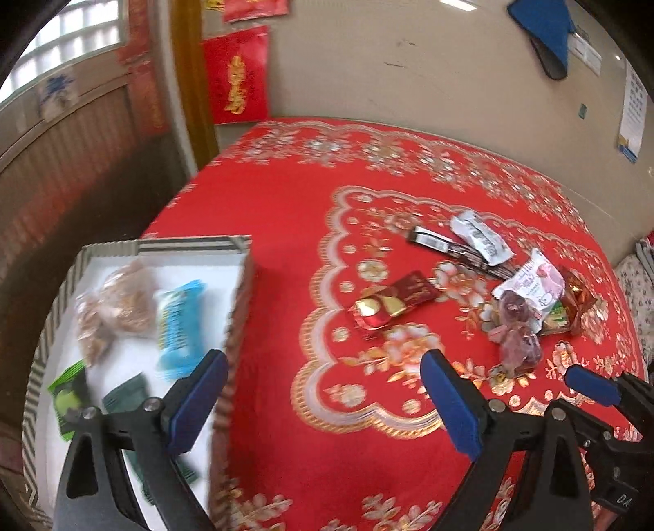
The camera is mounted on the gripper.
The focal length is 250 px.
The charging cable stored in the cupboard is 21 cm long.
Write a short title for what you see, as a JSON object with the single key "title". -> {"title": "Sorting Wrapped Snacks on a Festive Table"}
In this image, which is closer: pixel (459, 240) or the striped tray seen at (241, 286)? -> the striped tray seen at (241, 286)
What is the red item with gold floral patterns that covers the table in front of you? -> It is a tablecloth.
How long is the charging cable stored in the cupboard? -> The charging cable in the cupboard is 21 cm long.
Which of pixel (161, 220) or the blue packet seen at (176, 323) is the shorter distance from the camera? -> the blue packet seen at (176, 323)
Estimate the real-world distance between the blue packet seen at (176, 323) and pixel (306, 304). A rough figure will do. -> 10 cm
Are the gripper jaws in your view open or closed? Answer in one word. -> Open
